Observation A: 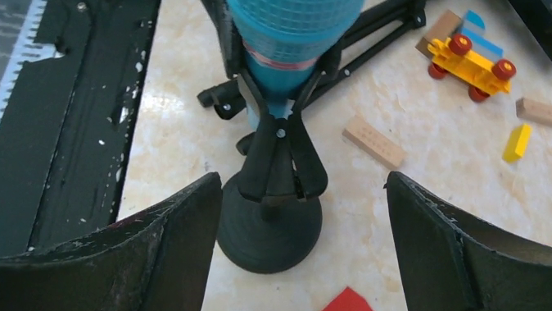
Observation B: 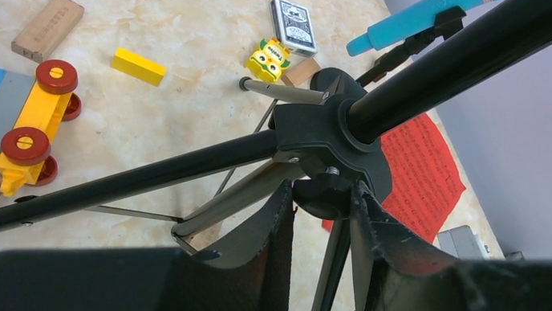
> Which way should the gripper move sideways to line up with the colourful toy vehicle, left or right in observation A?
right
